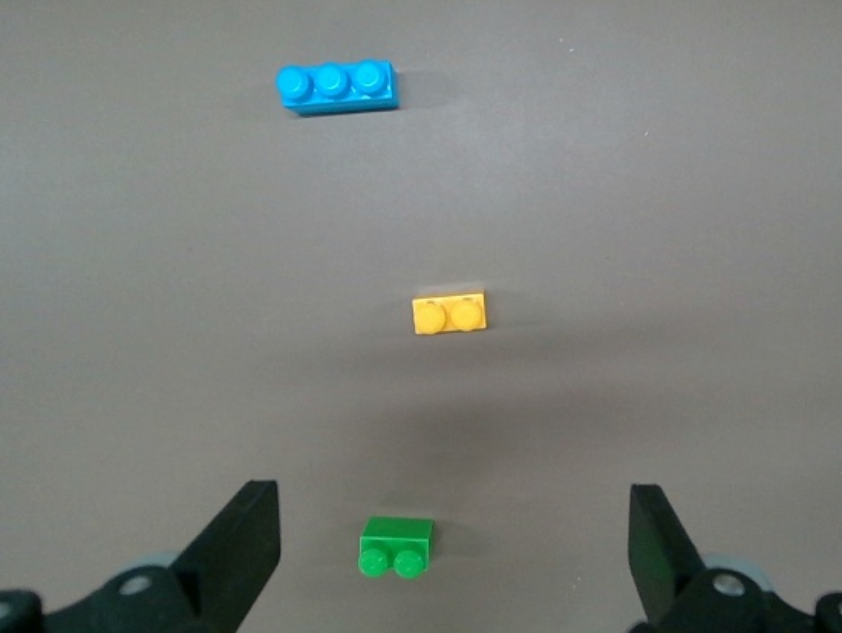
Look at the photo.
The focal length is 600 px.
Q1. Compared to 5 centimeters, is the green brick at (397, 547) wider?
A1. Yes

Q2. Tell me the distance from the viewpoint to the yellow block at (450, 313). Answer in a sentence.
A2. In this image, the depth of the yellow block at (450, 313) is roughly 51.3 centimeters.

